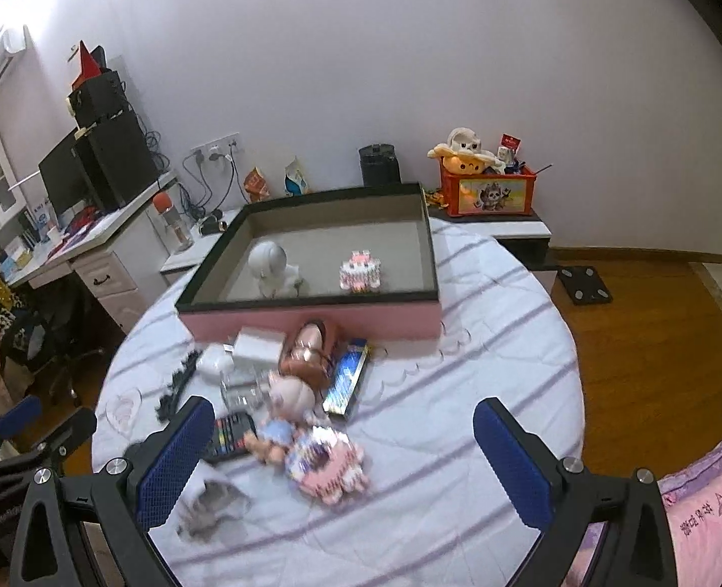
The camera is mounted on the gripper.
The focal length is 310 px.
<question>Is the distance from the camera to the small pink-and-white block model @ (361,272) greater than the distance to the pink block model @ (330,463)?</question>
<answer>yes</answer>
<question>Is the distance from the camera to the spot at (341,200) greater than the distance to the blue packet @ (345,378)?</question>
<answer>yes</answer>
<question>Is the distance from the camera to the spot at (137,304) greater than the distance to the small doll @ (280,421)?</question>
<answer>yes</answer>
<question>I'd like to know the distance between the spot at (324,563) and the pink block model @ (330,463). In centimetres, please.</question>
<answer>Looks like 7.6 cm.</answer>
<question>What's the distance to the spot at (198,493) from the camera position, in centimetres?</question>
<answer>The spot at (198,493) sits about 17.3 cm away.</answer>
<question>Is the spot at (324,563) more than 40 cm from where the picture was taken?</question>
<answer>no</answer>
